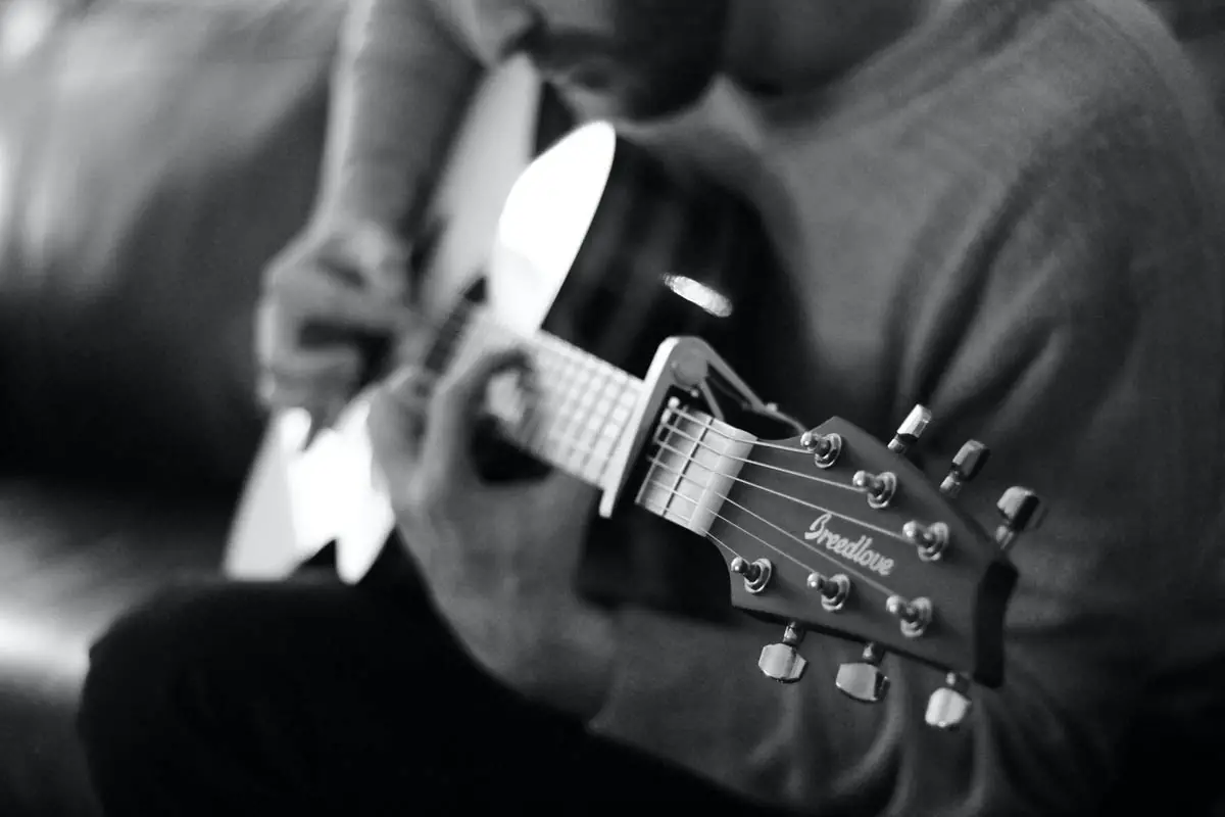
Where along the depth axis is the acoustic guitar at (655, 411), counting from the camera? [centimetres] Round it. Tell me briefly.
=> Close to 90 cm.
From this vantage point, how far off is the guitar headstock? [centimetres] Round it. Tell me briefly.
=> Around 81 cm.
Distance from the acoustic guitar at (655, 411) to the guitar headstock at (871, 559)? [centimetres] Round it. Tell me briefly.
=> Roughly 16 cm in a straight line.
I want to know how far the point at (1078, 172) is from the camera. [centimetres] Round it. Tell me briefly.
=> 85 cm from the camera.
